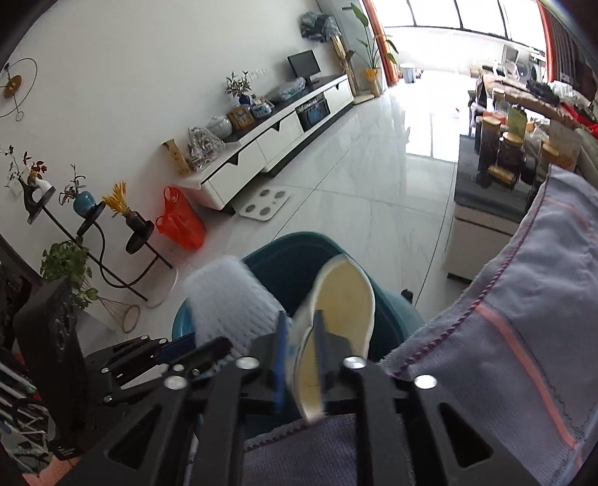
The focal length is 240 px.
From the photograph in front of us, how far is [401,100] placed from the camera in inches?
83.88

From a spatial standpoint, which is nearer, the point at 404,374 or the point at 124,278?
the point at 404,374

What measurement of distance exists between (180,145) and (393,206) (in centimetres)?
141.6

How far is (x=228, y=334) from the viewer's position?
0.485 feet

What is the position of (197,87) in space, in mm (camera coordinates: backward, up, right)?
(-1309, 1151, -731)

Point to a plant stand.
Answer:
[90,221]

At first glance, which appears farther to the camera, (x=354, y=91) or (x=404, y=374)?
(x=354, y=91)

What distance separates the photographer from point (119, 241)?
1.180 m

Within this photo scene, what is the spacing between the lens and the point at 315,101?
1786 mm

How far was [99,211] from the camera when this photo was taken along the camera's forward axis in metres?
0.875

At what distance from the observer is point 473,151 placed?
698 mm

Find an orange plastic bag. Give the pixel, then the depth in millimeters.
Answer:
(179,225), 1326 millimeters

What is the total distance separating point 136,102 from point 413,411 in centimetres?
175.2

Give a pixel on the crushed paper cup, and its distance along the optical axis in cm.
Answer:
(339, 301), 13.2 cm

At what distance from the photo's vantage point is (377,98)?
2.317 m

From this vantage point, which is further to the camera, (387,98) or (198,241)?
(387,98)

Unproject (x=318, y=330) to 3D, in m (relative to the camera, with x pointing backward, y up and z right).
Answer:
(-0.097, -0.038, 0.008)

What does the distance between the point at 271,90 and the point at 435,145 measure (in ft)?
4.803

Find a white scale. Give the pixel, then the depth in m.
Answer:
(265,202), 1.511 m

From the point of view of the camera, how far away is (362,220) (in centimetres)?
114.6

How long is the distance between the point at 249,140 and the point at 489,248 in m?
1.462
